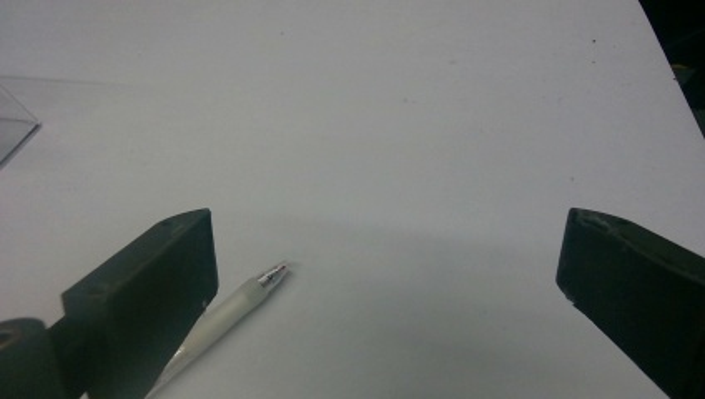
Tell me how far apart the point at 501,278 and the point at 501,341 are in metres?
0.03

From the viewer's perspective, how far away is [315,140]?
219 millimetres

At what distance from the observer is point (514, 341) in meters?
0.15

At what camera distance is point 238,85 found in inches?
10.13

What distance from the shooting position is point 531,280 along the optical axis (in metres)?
0.16

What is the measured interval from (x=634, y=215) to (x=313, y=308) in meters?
0.16

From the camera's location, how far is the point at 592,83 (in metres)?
0.23

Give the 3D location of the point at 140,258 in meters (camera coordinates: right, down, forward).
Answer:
(-0.039, 0.011, 0.066)

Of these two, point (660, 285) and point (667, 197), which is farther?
point (667, 197)

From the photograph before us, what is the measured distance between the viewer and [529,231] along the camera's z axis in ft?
0.57

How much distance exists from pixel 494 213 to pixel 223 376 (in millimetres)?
144

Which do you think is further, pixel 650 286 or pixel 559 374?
pixel 559 374

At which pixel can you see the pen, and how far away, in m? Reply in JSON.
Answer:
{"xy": [236, 303], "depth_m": 0.157}

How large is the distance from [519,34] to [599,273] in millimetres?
241

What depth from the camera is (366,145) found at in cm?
21.4

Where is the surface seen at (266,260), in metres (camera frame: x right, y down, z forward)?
(-0.042, 0.030, 0.177)

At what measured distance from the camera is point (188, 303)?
0.254 feet

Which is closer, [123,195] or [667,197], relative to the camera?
[667,197]
